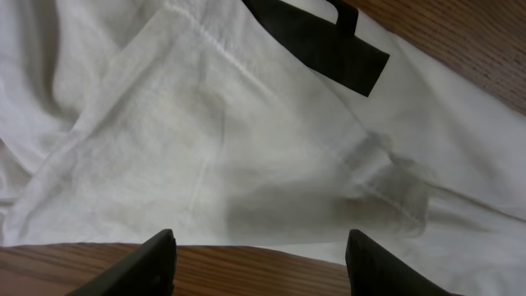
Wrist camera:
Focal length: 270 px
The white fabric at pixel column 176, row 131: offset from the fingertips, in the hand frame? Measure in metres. Left 0.051 m; up 0.012 m; forward 0.075 m.
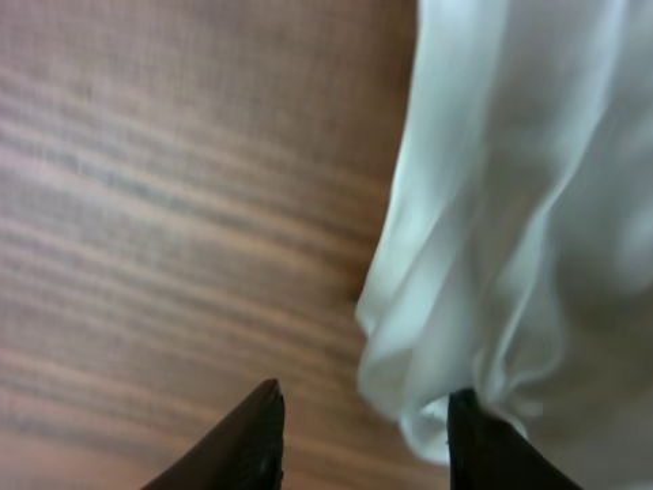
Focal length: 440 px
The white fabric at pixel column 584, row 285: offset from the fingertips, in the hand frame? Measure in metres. Right 0.054 m; up 0.016 m; forward 0.023 m.
